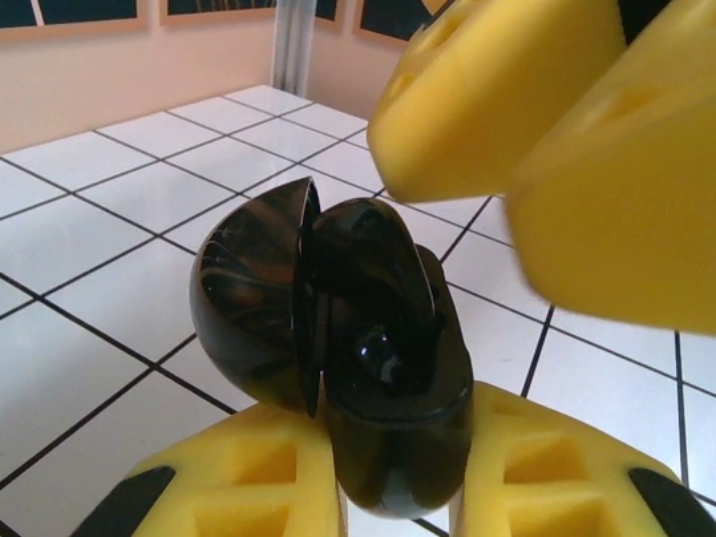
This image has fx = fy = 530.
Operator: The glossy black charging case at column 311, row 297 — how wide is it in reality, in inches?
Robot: About 1.8 inches.
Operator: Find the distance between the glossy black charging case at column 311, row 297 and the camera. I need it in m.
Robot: I'd say 0.072 meters.
